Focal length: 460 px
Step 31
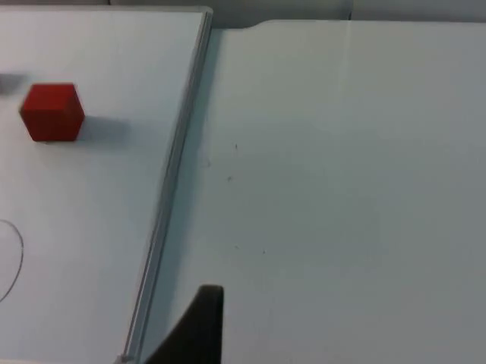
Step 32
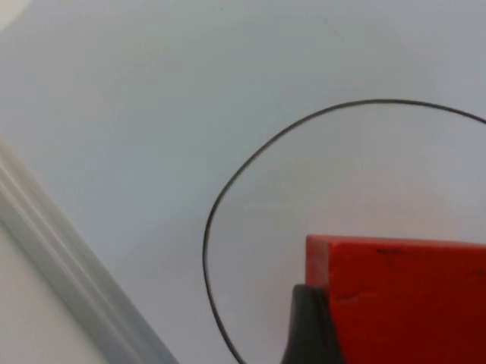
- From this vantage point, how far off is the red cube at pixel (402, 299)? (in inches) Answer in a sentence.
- The photo places the red cube at pixel (402, 299) at a depth of 4.2 inches.
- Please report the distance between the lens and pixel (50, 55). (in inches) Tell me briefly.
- Pixel (50, 55) has a depth from the camera of 6.4 inches.
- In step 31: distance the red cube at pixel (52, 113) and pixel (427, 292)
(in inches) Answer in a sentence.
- Going straight from the red cube at pixel (52, 113) to pixel (427, 292) covers 16.9 inches.
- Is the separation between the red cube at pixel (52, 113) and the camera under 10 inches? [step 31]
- no
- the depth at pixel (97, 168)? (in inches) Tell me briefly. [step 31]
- The range from the camera to pixel (97, 168) is 20.5 inches.
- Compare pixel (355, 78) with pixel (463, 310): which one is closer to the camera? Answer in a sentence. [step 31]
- Of pixel (463, 310) and pixel (355, 78), the one nearer the lens is pixel (463, 310).
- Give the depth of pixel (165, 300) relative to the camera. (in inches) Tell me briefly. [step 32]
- The depth of pixel (165, 300) is 6.1 inches.
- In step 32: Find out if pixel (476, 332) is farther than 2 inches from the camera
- yes
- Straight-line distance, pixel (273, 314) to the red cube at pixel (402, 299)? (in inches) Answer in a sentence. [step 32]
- The Euclidean distance from pixel (273, 314) to the red cube at pixel (402, 299) measures 2.2 inches.
